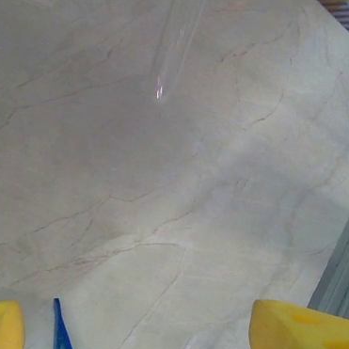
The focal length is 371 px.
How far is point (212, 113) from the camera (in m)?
0.314
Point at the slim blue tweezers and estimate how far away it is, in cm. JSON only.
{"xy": [59, 335], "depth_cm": 20.2}
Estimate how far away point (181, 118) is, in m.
0.298
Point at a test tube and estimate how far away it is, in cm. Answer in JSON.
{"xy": [179, 29], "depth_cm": 34.0}
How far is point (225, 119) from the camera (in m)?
0.316
